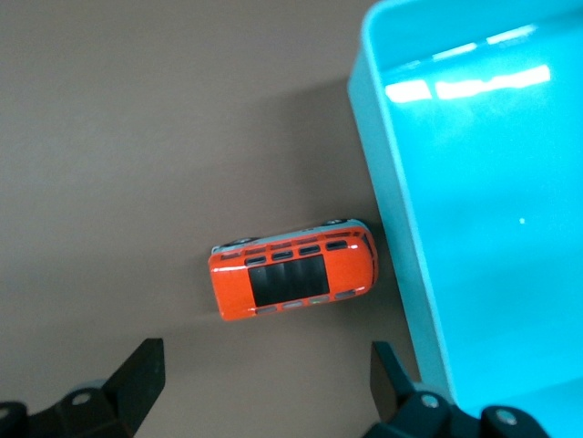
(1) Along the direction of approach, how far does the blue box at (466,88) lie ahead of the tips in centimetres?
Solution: 12.5 centimetres
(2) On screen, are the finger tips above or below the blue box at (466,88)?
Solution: Below
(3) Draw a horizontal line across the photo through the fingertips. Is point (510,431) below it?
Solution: Yes
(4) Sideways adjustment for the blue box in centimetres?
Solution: Right 14.7 centimetres
